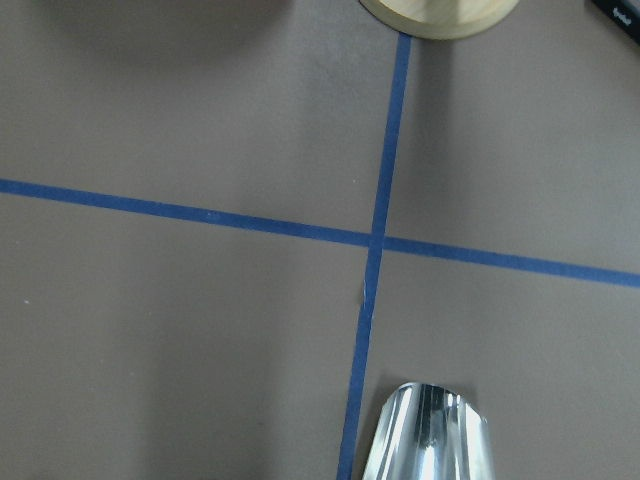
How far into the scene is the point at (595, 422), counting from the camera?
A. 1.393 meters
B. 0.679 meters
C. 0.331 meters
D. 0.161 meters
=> C. 0.331 meters
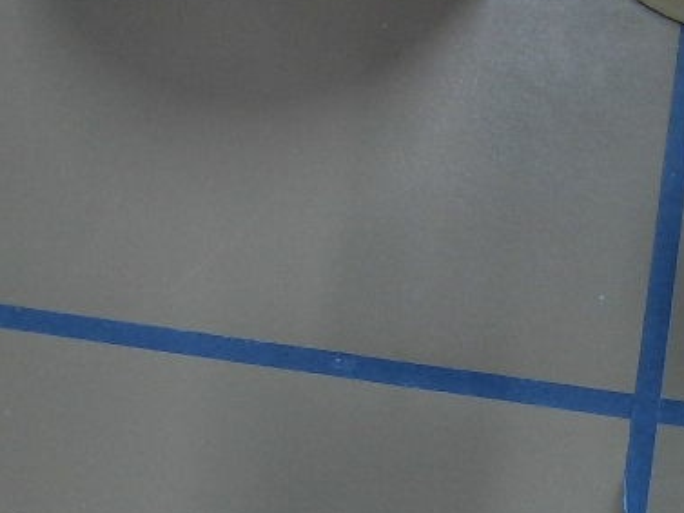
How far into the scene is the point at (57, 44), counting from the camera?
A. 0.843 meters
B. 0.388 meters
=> B. 0.388 meters
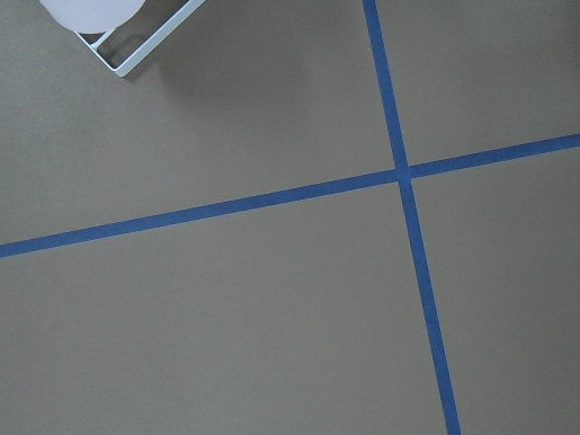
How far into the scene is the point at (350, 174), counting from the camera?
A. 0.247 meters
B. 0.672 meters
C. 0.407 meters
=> C. 0.407 meters
